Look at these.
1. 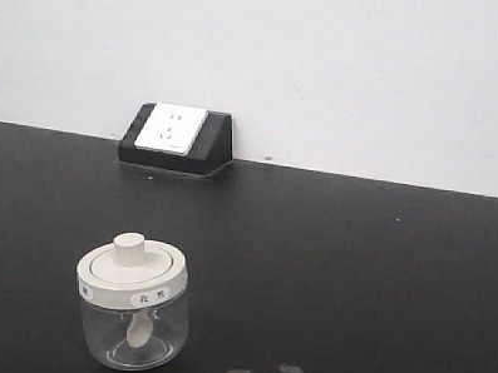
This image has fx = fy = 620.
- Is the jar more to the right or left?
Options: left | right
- left
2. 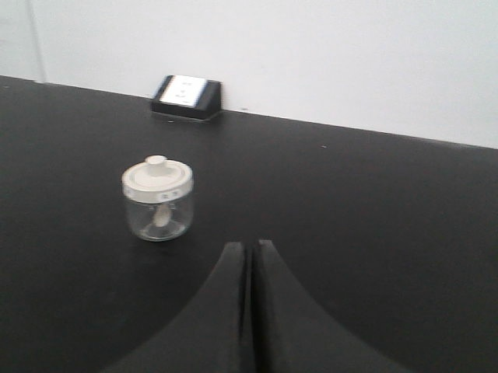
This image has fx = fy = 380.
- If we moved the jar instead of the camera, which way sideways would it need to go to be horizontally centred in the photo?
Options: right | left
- right
